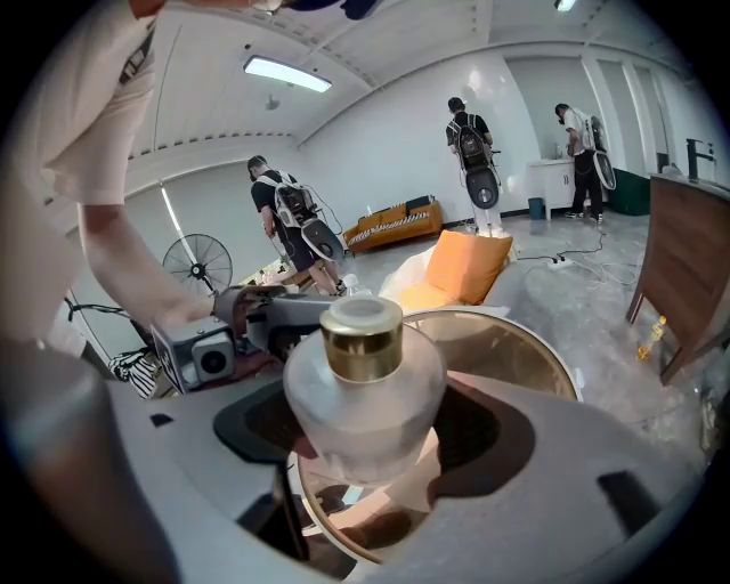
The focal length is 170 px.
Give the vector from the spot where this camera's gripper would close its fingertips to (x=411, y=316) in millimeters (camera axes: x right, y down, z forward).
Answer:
(155, 45, 463)

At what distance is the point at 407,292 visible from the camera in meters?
1.176

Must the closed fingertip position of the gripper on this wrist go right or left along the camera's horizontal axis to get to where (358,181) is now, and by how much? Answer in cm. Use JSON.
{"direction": "left", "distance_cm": 17.6}

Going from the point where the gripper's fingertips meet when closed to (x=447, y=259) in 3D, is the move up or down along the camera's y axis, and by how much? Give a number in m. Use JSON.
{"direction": "up", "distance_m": 0.233}

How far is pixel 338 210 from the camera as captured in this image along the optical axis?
12.666ft

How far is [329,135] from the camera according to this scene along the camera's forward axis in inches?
113.67

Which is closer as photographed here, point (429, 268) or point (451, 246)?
point (451, 246)

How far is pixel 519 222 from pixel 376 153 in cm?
271.1

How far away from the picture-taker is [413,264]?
4.455 ft

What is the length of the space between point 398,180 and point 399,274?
98.16 inches

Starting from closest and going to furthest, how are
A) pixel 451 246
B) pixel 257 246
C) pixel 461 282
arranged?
pixel 461 282 → pixel 451 246 → pixel 257 246

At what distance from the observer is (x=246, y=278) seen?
260.0 cm

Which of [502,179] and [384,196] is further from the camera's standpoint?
[384,196]

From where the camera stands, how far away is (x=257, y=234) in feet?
9.106

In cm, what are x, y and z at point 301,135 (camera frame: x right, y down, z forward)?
(-148.0, -343.2, 299.1)

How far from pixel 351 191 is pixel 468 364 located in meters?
3.826

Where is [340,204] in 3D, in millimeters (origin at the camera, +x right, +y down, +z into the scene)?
(-626, -1919, 3750)

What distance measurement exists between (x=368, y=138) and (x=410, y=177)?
109.9 centimetres

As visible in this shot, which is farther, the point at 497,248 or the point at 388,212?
the point at 388,212

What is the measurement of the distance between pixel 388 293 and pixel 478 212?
172.7cm

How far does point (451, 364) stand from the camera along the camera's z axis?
0.540 m

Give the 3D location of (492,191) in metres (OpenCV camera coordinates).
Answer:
(1.317, -1.021, 1.449)

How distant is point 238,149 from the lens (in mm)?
2163

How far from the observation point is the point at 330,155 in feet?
10.324

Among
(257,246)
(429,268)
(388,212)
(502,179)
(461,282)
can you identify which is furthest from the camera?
(388,212)

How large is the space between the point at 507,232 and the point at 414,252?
1333 mm

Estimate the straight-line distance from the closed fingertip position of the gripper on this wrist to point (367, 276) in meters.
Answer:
2.312
